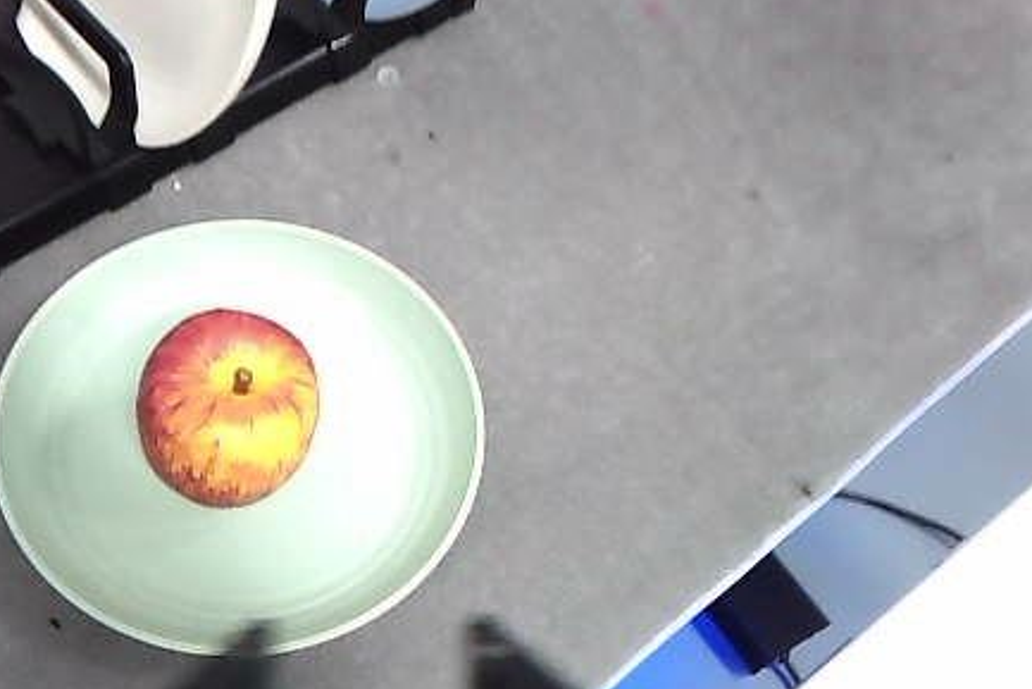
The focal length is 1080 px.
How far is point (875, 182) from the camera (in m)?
0.556
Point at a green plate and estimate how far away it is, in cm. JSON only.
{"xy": [313, 559], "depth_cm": 43.6}
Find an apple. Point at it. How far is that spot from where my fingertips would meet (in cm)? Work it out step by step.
Where the fingertips would meet: pixel (369, 653), depth ≈ 13.3 cm
Apple: pixel (227, 399), depth ≈ 39.7 cm
Forward = object depth − fingertip depth = 39.7 − 13.3 = 26.4 cm
Right of the fingertips ≈ -5.2 cm
Down from the fingertips ≈ -4.0 cm
Distance = √(forward² + right² + down²) = √(26.4² + (-5.2)² + (-4.0)²) = 27.2 cm
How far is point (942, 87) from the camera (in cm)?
59.0
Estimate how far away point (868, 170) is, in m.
0.560
